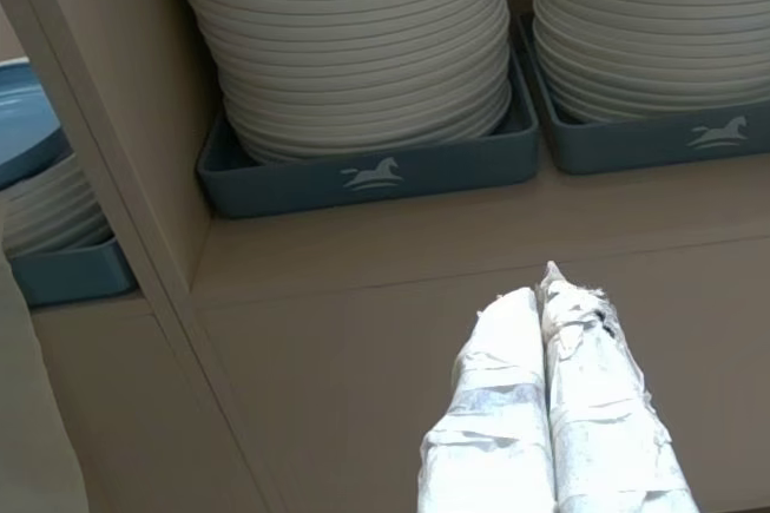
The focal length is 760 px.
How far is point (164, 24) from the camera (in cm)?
52.3
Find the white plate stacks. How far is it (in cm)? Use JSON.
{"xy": [357, 27], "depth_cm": 50.4}
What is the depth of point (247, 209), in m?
0.571
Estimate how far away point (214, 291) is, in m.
0.522
